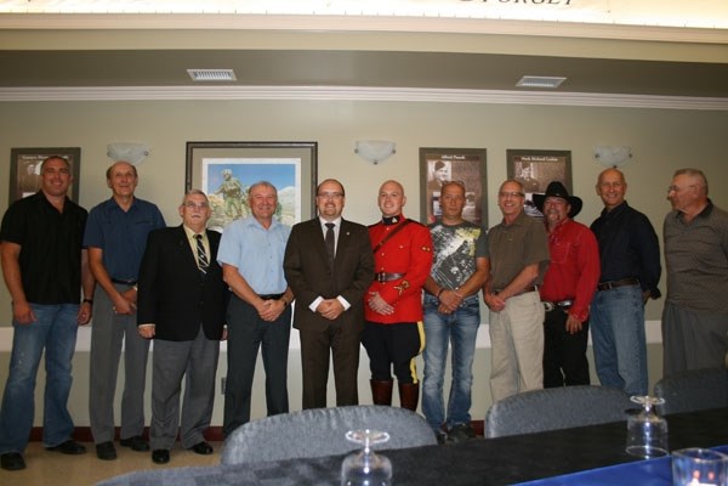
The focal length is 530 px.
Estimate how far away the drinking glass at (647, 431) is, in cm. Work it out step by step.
Opposite edges: (647, 395), (647, 459)
Actual span ≈ 14.7 cm
Span in the image = 459 − 395 = 64 px
Depth = focal length × actual span ÷ span in the image = 530 × 14.7 ÷ 64 = 121.7 cm
